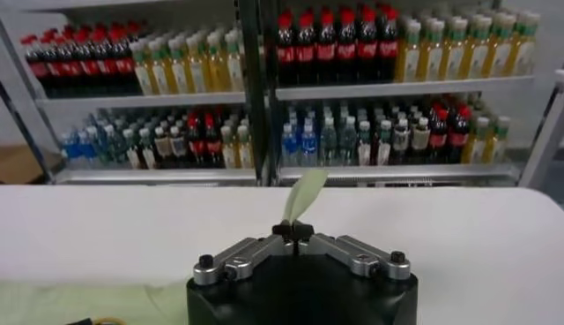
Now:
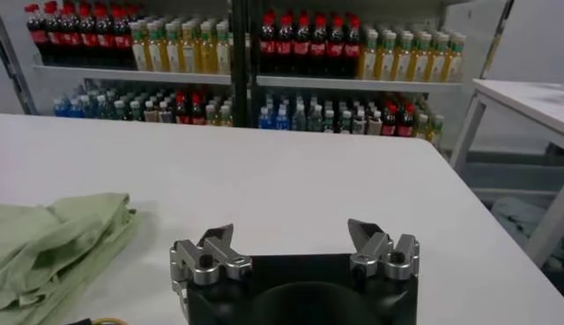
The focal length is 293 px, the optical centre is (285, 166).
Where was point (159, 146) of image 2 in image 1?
[138, 230]
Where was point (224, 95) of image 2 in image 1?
[241, 113]
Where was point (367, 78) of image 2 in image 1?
[410, 80]
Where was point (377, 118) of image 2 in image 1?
[424, 127]
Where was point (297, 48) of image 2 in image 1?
[321, 52]
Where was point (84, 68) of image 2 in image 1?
[87, 98]
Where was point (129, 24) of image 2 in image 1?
[130, 45]
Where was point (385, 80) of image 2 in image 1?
[432, 81]
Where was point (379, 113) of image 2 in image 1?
[426, 120]
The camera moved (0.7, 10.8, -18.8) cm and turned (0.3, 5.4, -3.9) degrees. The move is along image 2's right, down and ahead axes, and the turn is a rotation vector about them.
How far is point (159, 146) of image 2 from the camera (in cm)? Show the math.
Same point in image 1: (138, 230)
Lens distortion: small
With the camera's turn undone = (138, 230) rotated by (-0.3, -5.4, 3.9) degrees = (97, 223)
Disparity in y = 223 - 146 = 77 px
Pixels from centre = 223 - 166 = 57 px
Depth = (focal length × move down - pixels from centre × move ahead) / disparity = (293 × 10.8 - 57 × (-18.8)) / 77 = (3164.4 - (-1071.6)) / 77 = 4236 / 77 = 55.0 cm
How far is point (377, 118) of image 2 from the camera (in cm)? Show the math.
Same point in image 1: (424, 127)
Lens distortion: small
With the camera's turn undone = (424, 127) rotated by (-0.3, -5.4, 3.9) degrees = (394, 138)
Disparity in y = 138 - 118 = 20 px
Pixels from centre = 138 - 166 = -28 px
Depth = (focal length × move down - pixels from centre × move ahead) / disparity = (293 × 10.8 - (-28) × (-18.8)) / 20 = (3164.4 - 526.4) / 20 = 2638 / 20 = 131.9 cm
